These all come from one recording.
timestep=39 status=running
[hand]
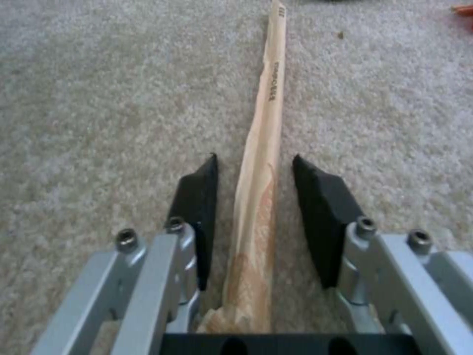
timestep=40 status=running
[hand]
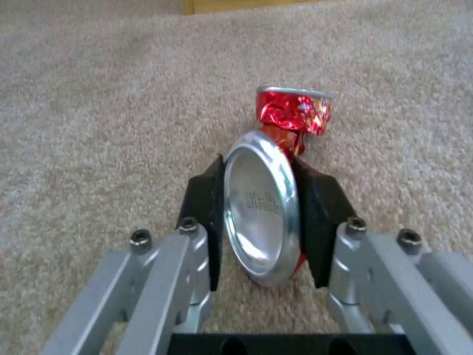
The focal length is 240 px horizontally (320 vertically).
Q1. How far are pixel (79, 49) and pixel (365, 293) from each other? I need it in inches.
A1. 15.3 in

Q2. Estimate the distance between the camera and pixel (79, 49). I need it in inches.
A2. 12.6 in

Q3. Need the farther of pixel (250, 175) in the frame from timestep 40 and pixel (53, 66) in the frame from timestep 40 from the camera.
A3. Pixel (53, 66) in the frame from timestep 40

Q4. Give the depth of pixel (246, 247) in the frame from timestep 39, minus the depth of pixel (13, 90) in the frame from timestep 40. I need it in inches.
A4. -6.7 in

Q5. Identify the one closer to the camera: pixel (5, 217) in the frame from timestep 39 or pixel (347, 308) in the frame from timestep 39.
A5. Pixel (347, 308) in the frame from timestep 39

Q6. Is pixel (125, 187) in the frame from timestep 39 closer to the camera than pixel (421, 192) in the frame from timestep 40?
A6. Yes

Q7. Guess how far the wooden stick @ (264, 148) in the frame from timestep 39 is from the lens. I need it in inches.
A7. 4.8 in

